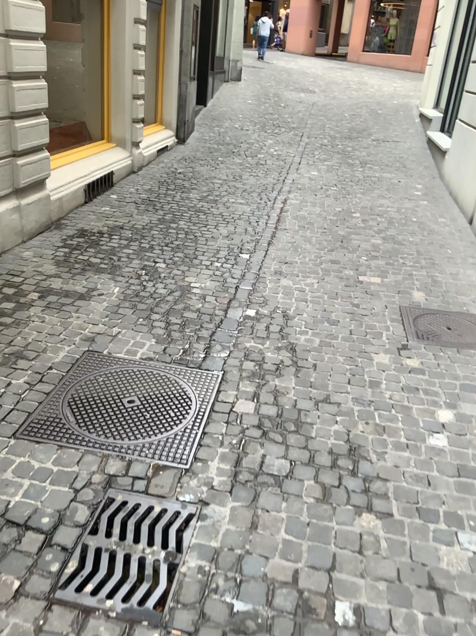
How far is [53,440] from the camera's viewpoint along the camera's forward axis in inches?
99.0

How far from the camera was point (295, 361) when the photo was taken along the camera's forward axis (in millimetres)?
3342

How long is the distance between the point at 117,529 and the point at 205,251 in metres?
3.01

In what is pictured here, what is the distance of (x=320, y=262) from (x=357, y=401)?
2.02m

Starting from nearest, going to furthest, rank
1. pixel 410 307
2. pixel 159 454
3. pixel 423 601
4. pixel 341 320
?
1. pixel 423 601
2. pixel 159 454
3. pixel 341 320
4. pixel 410 307

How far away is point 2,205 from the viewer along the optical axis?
433 cm

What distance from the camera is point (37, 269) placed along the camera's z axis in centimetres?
419

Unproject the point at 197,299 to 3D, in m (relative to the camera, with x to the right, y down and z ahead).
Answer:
(-0.29, -0.13, 3.99)

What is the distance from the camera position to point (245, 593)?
190cm

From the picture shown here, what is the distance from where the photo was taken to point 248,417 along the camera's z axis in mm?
2817

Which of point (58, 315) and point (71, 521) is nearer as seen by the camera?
point (71, 521)

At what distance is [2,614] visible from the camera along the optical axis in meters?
1.76

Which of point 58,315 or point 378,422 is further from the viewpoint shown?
point 58,315

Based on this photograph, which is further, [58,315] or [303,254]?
[303,254]

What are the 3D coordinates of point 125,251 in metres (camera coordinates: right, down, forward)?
(-0.93, -0.55, 4.65)

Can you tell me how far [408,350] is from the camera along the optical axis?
139 inches

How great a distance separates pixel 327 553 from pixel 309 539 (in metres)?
0.08

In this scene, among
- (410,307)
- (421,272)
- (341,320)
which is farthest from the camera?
(421,272)

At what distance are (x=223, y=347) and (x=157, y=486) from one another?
124 cm

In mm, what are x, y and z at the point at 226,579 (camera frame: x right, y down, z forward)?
(-39, 890, 1945)

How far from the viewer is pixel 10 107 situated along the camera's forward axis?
4225mm

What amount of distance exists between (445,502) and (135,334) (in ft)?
6.48

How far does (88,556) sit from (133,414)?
2.69 ft
